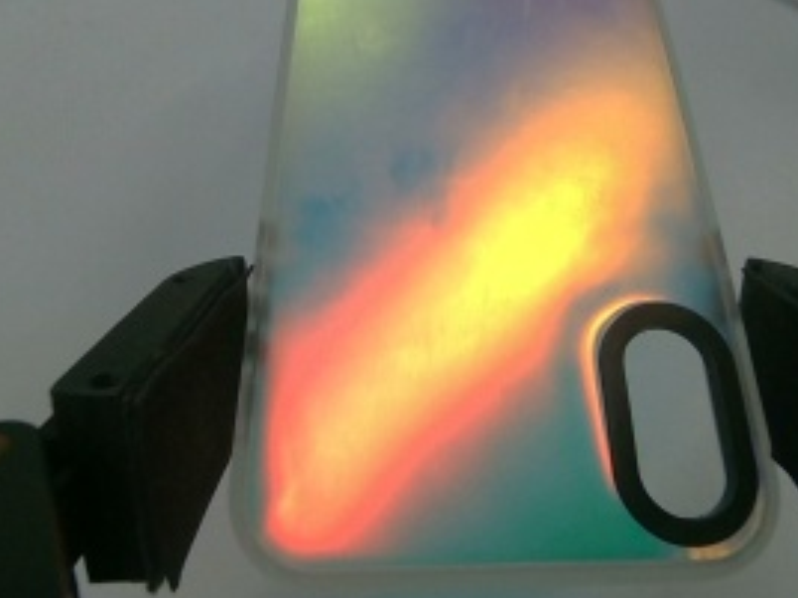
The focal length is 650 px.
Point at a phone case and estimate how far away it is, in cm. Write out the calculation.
Position in the image: (489, 239)
Endpoints: (263, 238), (716, 238)
Apparent span = 716 - 263 = 453 px
Real span ≈ 6.3 cm
Depth = focal length * real span / apparent span = 650 * 6.3 / 453 = 9.0 cm
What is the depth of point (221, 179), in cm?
21.6
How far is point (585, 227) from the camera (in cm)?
9.0
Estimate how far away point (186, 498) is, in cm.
7.3
